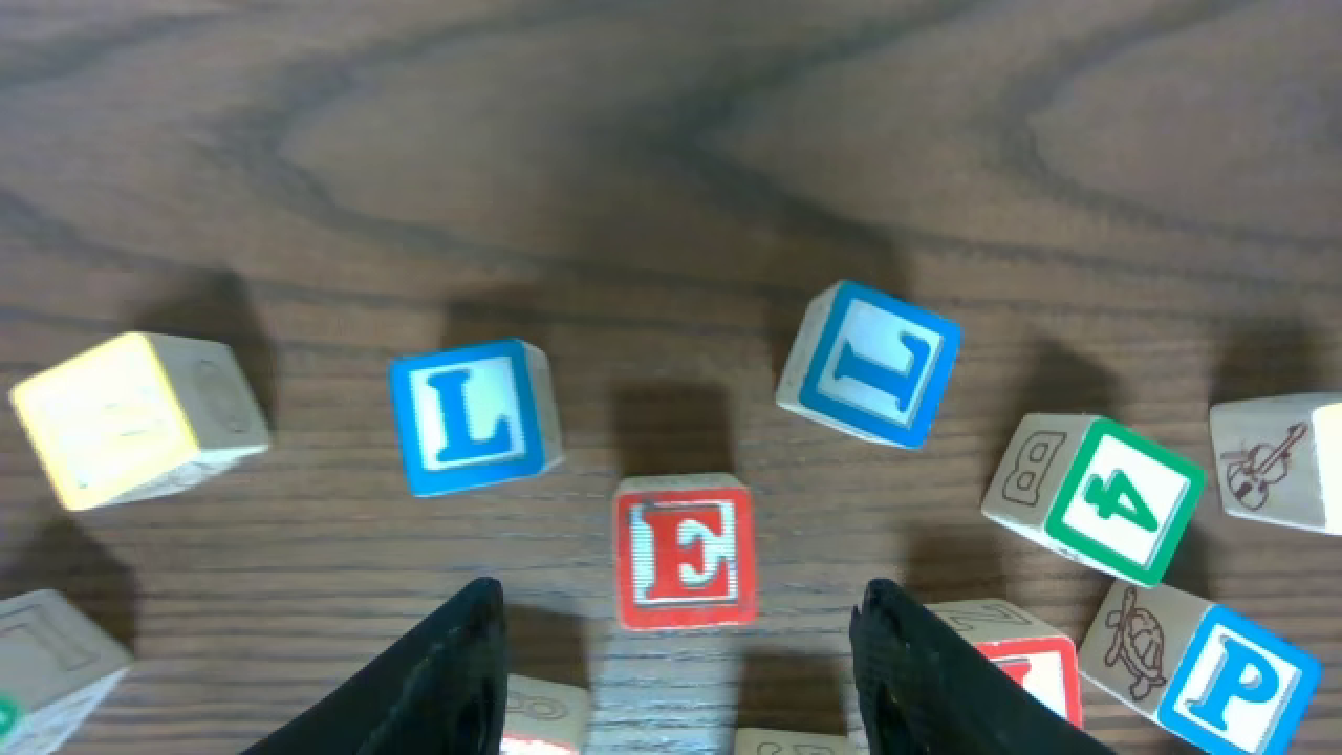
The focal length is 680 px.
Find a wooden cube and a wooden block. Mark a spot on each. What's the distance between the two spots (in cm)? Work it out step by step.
Wooden cube: at (63, 661), depth ≈ 15.7 cm
Wooden block: at (1093, 491), depth ≈ 15.1 cm
Difference across the image ≈ 23.9 cm
Depth difference = 15.7 - 15.1 = 0.6 cm
Distance = sqrt(difference across the image^2 + depth difference^2) = sqrt(23.9^2 + 0.6^2) = 23.9 cm
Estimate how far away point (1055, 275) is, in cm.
18.4
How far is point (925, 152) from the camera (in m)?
0.18
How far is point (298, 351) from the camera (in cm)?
17.6
